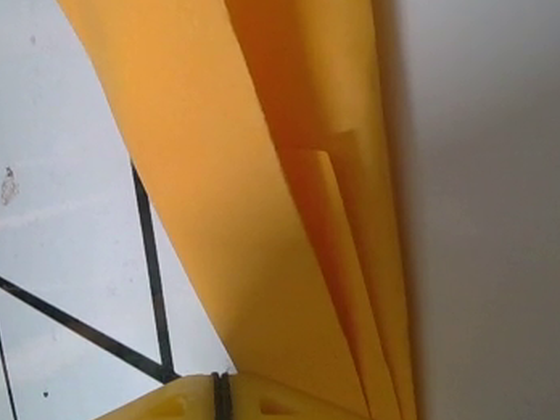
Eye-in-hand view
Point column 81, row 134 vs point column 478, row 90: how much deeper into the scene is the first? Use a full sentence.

The depth of point column 81, row 134 minus the depth of point column 478, row 90 comes out to 5.9 cm.

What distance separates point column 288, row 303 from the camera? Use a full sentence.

Relative to the camera, point column 288, row 303 sits at a depth of 8.0 cm.

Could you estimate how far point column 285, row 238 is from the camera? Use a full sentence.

The z-distance from the camera to point column 285, row 238 is 7.6 cm.

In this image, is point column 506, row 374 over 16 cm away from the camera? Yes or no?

No

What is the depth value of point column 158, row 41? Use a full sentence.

In camera coordinates, point column 158, row 41 has a depth of 7.5 cm.

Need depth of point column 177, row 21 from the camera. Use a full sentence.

In this image, the depth of point column 177, row 21 is roughly 7.2 cm.

